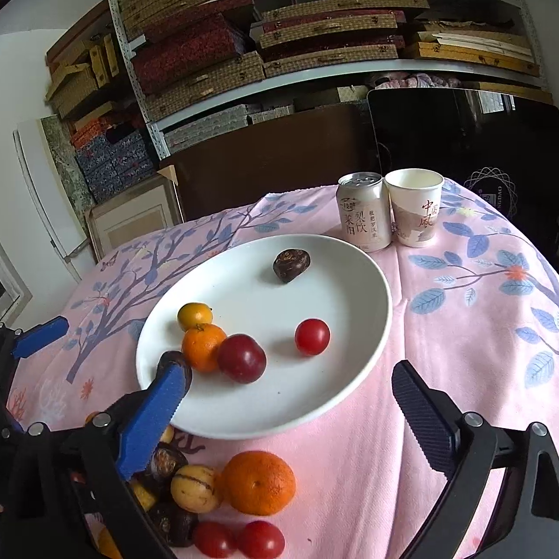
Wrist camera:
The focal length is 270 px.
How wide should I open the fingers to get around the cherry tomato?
Roughly 0.029 m

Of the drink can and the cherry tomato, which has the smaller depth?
The cherry tomato

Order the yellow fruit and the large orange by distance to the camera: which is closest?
The large orange

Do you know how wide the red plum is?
Roughly 0.040 m

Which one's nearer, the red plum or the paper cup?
The red plum

